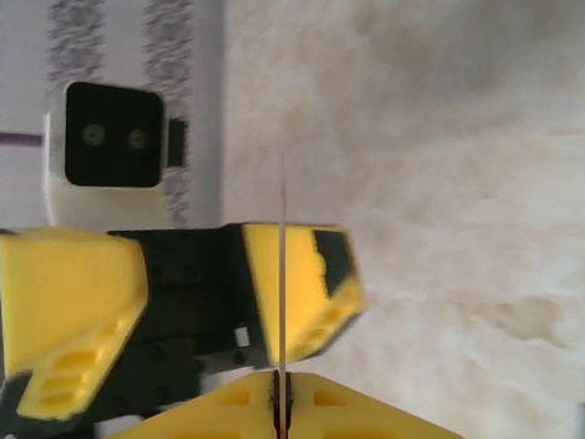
Of the surface at (x=14, y=6) and the surface at (x=109, y=376), the one sitting further away is the surface at (x=14, y=6).
Relative to the camera, the surface at (x=265, y=256) sits at a depth of 19.6 centimetres.
The surface at (x=235, y=121) appears at a camera distance of 69.5 centimetres.
In this photo, of the surface at (x=98, y=421) and the surface at (x=196, y=424), the one closer to the camera is the surface at (x=196, y=424).
The camera is separated from the surface at (x=61, y=220) by 18.1 centimetres.
